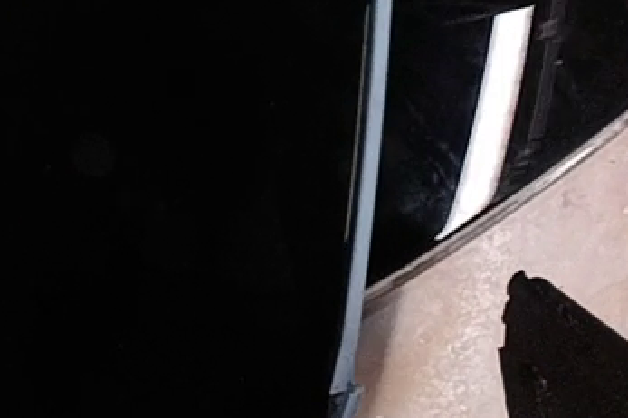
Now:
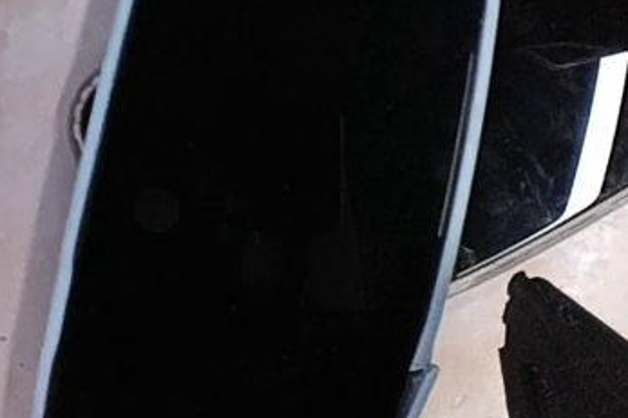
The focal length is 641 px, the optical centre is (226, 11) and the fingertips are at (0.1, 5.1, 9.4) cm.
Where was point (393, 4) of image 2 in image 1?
out of view
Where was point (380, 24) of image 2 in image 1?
[260, 5]
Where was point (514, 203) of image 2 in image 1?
[428, 197]
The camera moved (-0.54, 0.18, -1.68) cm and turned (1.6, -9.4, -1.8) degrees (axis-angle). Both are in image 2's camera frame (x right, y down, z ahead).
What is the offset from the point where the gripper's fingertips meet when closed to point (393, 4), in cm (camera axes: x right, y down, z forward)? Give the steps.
Match in image 1: out of view, so can't triangulate
Estimated depth ≈ 12.4 cm
Right of the camera = (x - centre x) * depth / focal length = (393 - 226) * 12.4 / 641 = 3.2 cm
Down from the camera = (y - centre y) * depth / focal length = (4 - 11) * 12.4 / 641 = -0.1 cm
From the fingertips = (right, down, depth) - fingertips = (3.2, -0.1, 12.4) - (0.1, 5.1, 9.4) = (3.1, -5.2, 3.0) cm
Would closing now pinch that exact spot? no
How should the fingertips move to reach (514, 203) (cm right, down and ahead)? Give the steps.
Match in image 1: (428, 197)
Lens distortion: too large to triangulate
Estimated depth ≈ 12.3 cm
Right of the camera ≈ 6.2 cm
Down from the camera ≈ 4.1 cm
From the fingertips = (right, down, depth) - fingertips = (6.2, 4.1, 12.3) - (0.1, 5.1, 9.4) = (6.1, -1.0, 2.9) cm
Would closing now pinch that exact spot? no
